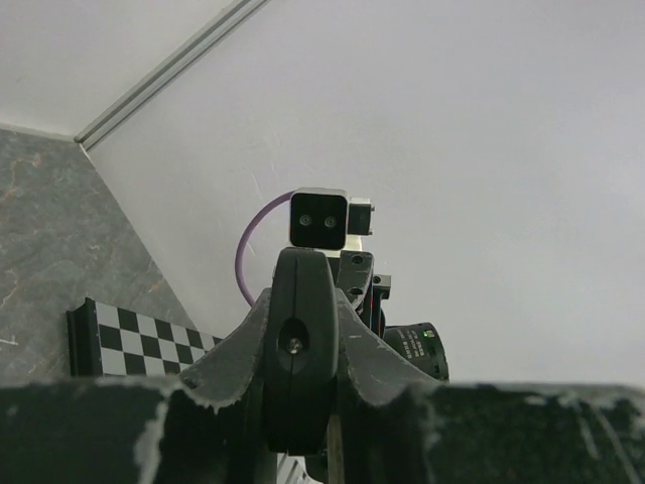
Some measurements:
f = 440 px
pixel [163, 75] camera depth (cm): 81.5
closer to viewer pixel [18, 187] vs pixel [81, 103]: pixel [18, 187]
farther from camera (pixel [641, 362] vs pixel [314, 402]): pixel [641, 362]
farthest of pixel [225, 304] and pixel [95, 62]: pixel [225, 304]
straight-line distance pixel [314, 402] to pixel [163, 75] (cm): 86.3
